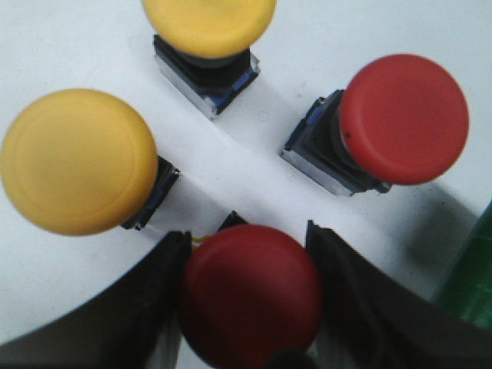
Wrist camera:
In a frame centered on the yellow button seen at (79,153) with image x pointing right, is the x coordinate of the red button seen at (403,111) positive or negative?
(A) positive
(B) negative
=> A
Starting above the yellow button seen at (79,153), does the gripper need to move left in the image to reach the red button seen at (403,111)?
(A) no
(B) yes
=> A
